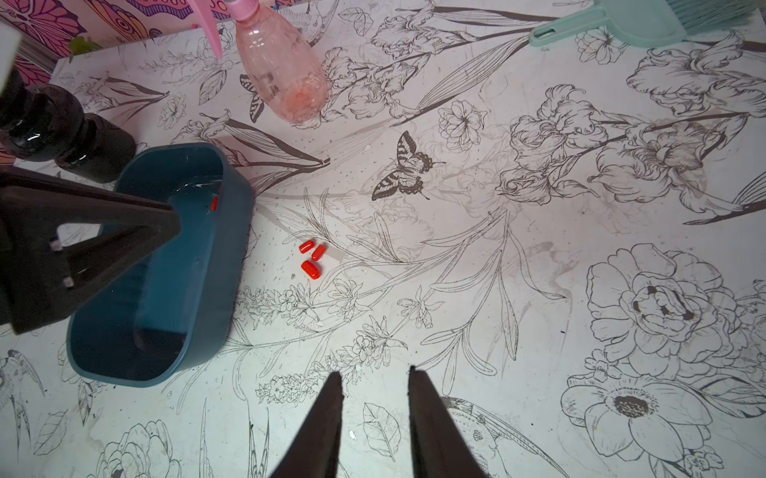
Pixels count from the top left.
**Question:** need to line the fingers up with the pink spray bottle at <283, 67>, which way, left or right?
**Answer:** Left, no doubt.

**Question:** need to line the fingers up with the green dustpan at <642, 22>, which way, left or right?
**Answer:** Right, no doubt.

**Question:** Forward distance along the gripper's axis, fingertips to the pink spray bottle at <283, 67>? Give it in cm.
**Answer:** I'd say 28.9 centimetres.

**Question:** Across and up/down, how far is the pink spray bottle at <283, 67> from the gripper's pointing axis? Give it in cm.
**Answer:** It's 10.8 centimetres left and 10.9 centimetres up.

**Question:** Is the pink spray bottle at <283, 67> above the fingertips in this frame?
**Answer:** Yes.

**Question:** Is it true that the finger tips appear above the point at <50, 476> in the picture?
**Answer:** Yes.

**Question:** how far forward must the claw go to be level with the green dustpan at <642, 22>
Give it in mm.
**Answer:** Roughly 294 millimetres.

